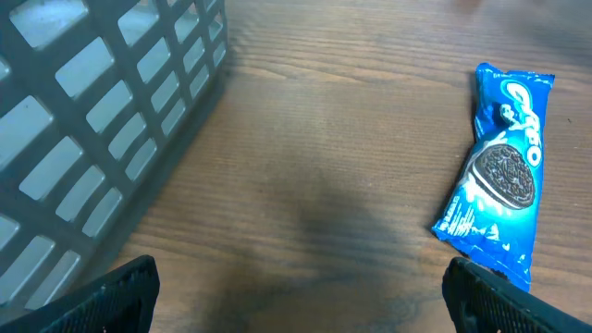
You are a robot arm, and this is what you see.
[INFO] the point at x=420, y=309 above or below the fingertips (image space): below
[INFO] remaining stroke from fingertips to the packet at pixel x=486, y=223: 3.2 in
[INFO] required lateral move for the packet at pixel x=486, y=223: right
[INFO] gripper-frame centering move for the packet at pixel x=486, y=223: right 4.7 in, down 1.6 in
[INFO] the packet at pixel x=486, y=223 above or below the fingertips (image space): above
